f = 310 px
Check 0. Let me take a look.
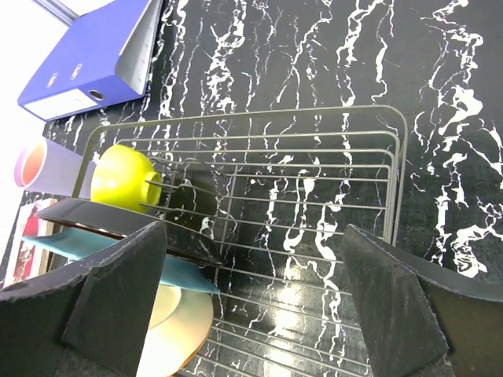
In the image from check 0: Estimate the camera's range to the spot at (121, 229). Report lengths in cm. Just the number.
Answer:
25.3
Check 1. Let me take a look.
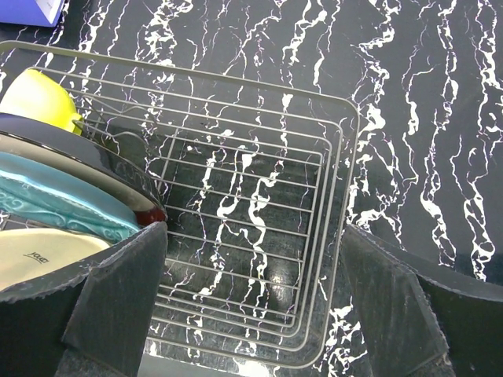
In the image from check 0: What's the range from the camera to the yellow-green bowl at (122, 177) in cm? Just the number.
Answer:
38.7
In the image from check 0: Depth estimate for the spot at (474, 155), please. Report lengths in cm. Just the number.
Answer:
30.7
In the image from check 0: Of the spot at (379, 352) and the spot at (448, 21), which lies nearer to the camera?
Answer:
spot at (379, 352)
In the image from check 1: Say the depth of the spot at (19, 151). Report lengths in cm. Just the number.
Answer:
20.6
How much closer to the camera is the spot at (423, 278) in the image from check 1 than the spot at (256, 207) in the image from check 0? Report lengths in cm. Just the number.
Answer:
32.8
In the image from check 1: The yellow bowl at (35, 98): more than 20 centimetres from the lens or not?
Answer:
yes
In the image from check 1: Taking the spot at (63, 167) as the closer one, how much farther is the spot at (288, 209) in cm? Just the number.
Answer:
17.2
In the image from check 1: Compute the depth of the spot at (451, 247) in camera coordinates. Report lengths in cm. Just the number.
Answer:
37.4
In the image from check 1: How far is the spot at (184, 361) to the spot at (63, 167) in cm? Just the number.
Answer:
25.0
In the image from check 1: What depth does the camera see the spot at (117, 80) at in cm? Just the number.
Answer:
45.2
